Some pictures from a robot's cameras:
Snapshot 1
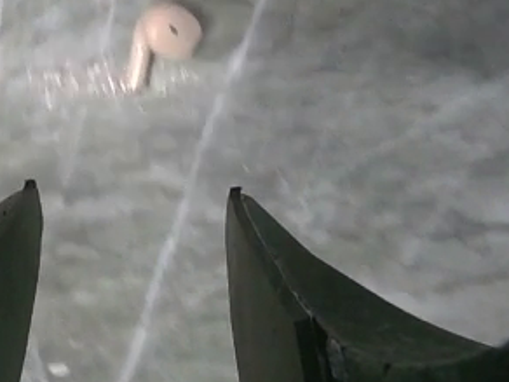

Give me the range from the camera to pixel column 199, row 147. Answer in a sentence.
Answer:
The z-distance from the camera to pixel column 199, row 147 is 217mm.
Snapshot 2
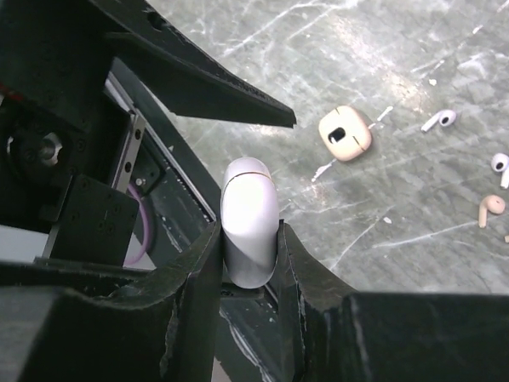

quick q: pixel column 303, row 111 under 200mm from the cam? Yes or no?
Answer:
No
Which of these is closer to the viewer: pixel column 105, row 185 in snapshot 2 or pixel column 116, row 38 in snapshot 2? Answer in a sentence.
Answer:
Of pixel column 105, row 185 in snapshot 2 and pixel column 116, row 38 in snapshot 2, the lower depth value goes to pixel column 116, row 38 in snapshot 2.
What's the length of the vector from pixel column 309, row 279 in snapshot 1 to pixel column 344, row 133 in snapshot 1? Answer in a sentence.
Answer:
Taking depth into account, pixel column 309, row 279 in snapshot 1 and pixel column 344, row 133 in snapshot 1 are 119mm apart.
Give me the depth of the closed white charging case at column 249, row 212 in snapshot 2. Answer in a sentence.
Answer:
The z-distance from the camera to the closed white charging case at column 249, row 212 in snapshot 2 is 125mm.
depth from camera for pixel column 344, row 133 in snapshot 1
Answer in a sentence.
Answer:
Relative to the camera, pixel column 344, row 133 in snapshot 1 sits at a depth of 211mm.
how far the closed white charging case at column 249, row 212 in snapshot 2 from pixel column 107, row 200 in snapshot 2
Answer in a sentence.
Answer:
The actual distance between the closed white charging case at column 249, row 212 in snapshot 2 and pixel column 107, row 200 in snapshot 2 is close to 81mm.
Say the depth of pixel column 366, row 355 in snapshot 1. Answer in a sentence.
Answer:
Pixel column 366, row 355 in snapshot 1 is at a depth of 67mm.
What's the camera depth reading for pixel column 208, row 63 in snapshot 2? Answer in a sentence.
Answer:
The camera is separated from pixel column 208, row 63 in snapshot 2 by 153mm.
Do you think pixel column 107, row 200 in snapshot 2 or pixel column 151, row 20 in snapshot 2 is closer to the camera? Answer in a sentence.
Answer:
Of pixel column 107, row 200 in snapshot 2 and pixel column 151, row 20 in snapshot 2, nearest the camera position is pixel column 151, row 20 in snapshot 2.
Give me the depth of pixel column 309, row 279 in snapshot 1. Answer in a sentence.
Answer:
Along the camera's viewing axis, pixel column 309, row 279 in snapshot 1 is 98mm out.
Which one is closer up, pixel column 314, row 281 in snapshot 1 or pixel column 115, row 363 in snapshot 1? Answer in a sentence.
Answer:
Of pixel column 314, row 281 in snapshot 1 and pixel column 115, row 363 in snapshot 1, the lower depth value goes to pixel column 314, row 281 in snapshot 1.
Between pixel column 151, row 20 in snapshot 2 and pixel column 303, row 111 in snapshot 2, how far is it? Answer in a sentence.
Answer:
Pixel column 303, row 111 in snapshot 2 and pixel column 151, row 20 in snapshot 2 sit about 260mm from each other.
